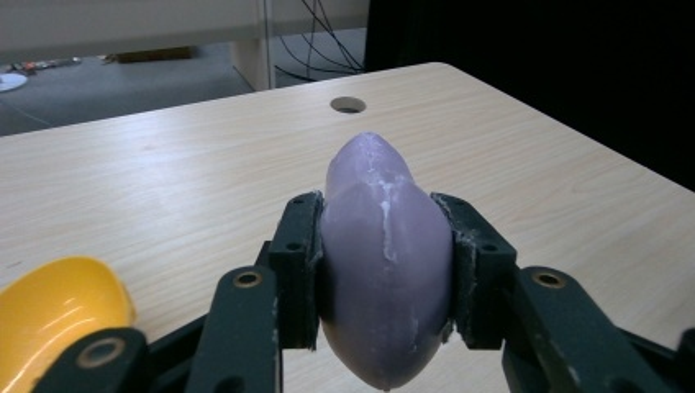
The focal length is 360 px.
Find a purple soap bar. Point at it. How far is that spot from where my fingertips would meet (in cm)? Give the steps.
Where the fingertips would meet: at (377, 220), depth ~ 11.4 cm
Purple soap bar: at (384, 269), depth ~ 7.1 cm
Forward = object depth - fingertip depth = 7.1 - 11.4 = -4.3 cm
Right of the fingertips ~ -0.2 cm
Down from the fingertips ~ 0.7 cm
Distance = sqrt(forward**2 + right**2 + down**2) = sqrt((-4.3)**2 + (-0.2)**2 + 0.7**2) = 4.4 cm
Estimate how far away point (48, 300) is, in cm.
20.5
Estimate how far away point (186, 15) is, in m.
1.218
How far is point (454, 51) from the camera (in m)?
1.289
